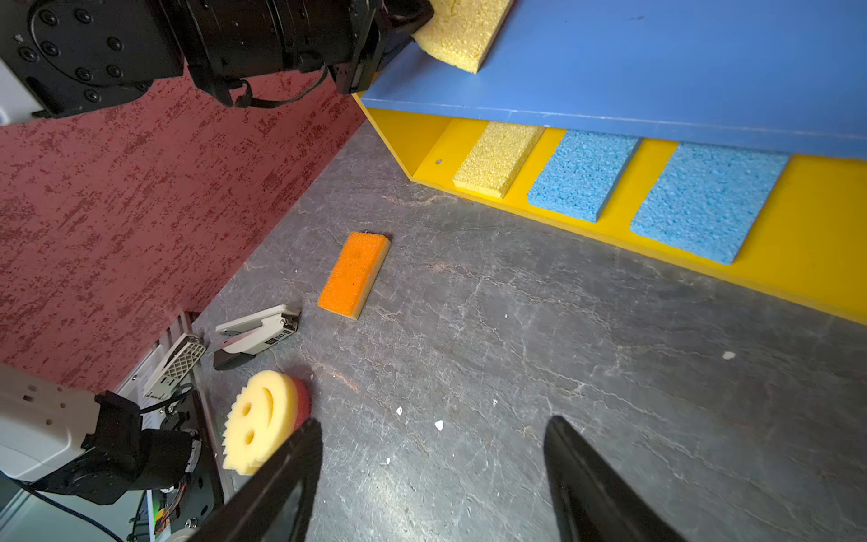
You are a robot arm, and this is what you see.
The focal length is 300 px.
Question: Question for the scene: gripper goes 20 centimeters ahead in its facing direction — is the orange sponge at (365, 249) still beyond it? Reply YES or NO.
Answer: YES

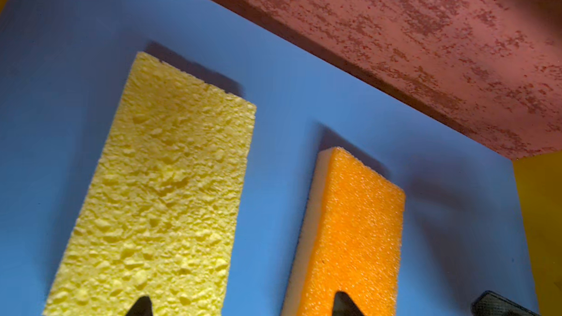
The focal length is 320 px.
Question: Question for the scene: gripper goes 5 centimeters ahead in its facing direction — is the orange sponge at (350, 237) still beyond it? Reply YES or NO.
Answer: YES

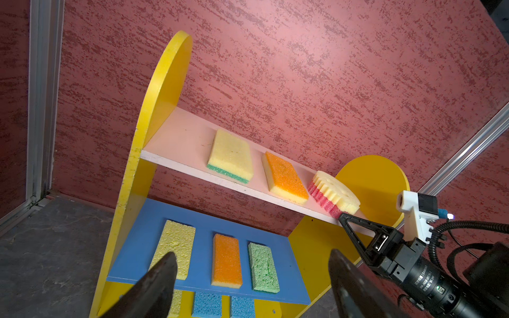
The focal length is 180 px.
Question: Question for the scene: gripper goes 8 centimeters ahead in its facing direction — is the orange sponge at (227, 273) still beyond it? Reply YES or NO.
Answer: YES

